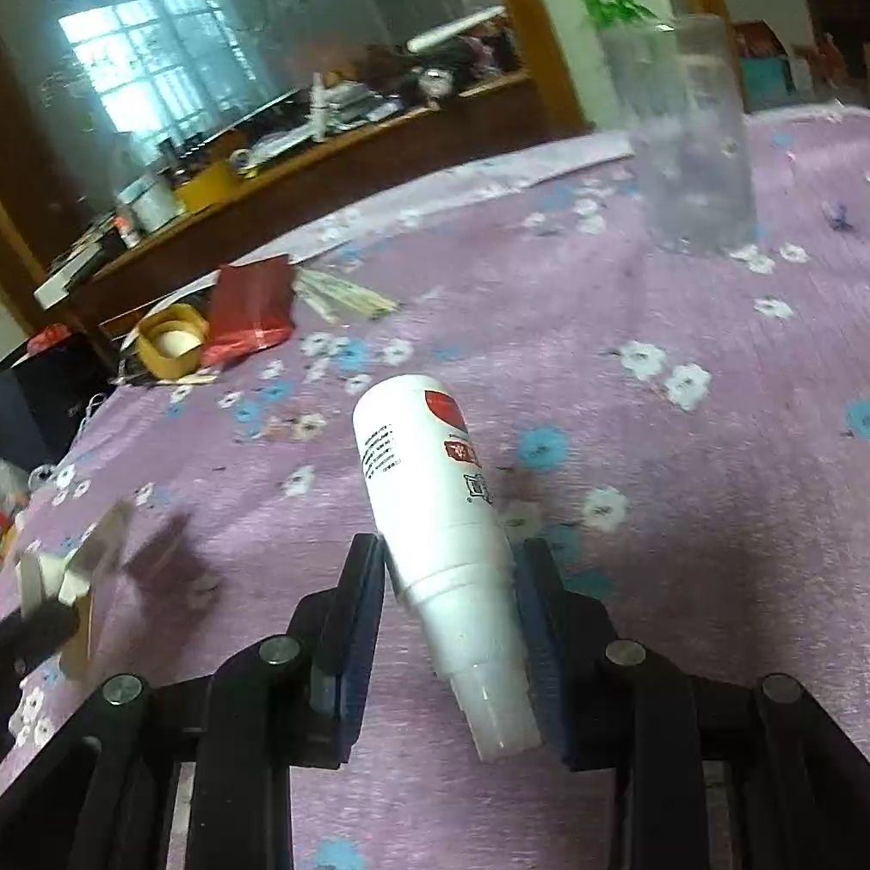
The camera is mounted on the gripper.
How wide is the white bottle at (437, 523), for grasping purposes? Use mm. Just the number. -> 27
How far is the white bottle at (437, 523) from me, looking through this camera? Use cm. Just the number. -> 11.5
